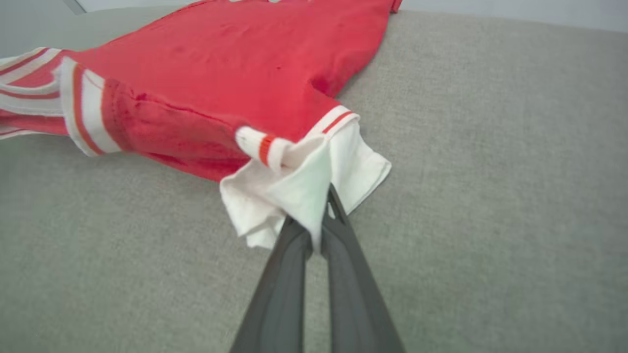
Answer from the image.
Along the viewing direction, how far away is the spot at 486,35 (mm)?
230 mm
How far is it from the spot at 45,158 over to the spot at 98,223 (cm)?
11.9 cm
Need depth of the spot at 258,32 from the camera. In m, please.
0.268 m
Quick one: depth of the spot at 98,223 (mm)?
177 mm
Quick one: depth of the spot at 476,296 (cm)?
12.2 cm
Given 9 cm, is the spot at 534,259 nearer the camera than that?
no
